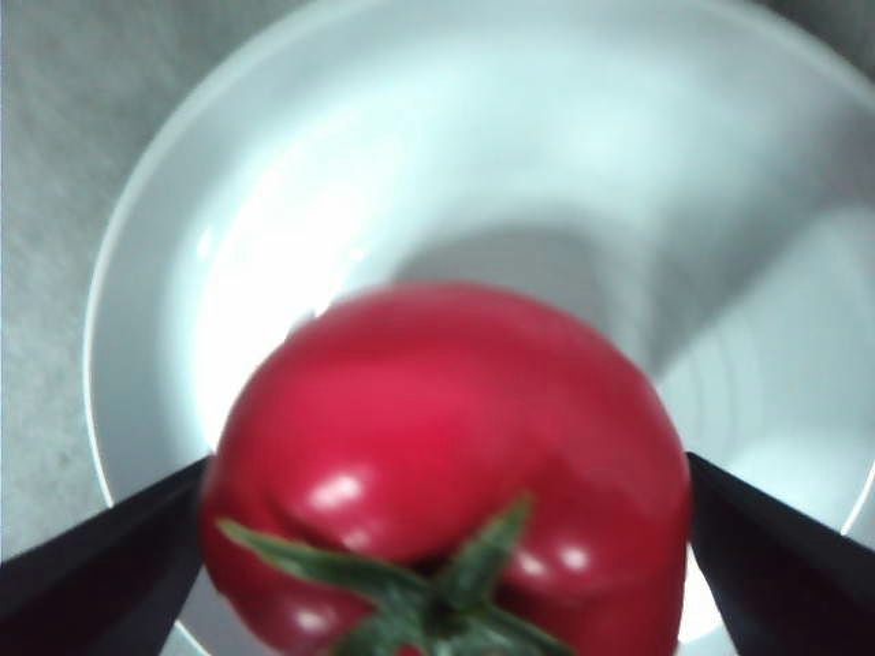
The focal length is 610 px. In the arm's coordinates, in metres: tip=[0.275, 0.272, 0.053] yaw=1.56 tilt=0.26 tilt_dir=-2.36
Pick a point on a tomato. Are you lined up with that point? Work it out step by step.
Tomato: pixel (438, 409)
Where the gripper would land: (453, 474)
Gap right in the image ≈ 0.004 m
Gap up in the image ≈ 0.026 m
Image right, in the arm's axes = (cos(yaw), sin(yaw)) = (cos(1.56), sin(1.56)) = (0.011, 1.000)
Image up, in the arm's axes = (-sin(yaw), cos(yaw)) = (-1.000, 0.011)
Move = gap right × image right + gap up × image up = 0.004 × (0.011, 1.000) + 0.026 × (-1.000, 0.011) = (-0.026, 0.004) m
Goal = tip + move = (0.275, 0.272) + (-0.026, 0.004) = (0.249, 0.276) m
Distance to move = √((-0.026)² + 0.004²) = 0.026 m
Lined up (within 0.02 m)? 0.026 ≥ 0.02, so no
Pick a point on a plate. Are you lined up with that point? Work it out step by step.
Plate: pixel (451, 135)
Where the gripper would land: (453, 474)
Gap right in the image ≈ -0.005 m
Gap up in the image ≈ 0.067 m
Image right, in the arm's axes = (cos(yaw), sin(yaw)) = (cos(1.56), sin(1.56)) = (0.011, 1.000)
Image up, in the arm's axes = (-sin(yaw), cos(yaw)) = (-1.000, 0.011)
Move = gap right × image right + gap up × image up = -0.005 × (0.011, 1.000) + 0.067 × (-1.000, 0.011) = (-0.067, -0.004) m
Goal = tip + move = (0.275, 0.272) + (-0.067, -0.004) = (0.208, 0.268) m
Distance to move = √((-0.067)² + (-0.004)²) = 0.067 m
Lined up (within 0.02 m)? 0.067 ≥ 0.02, so no
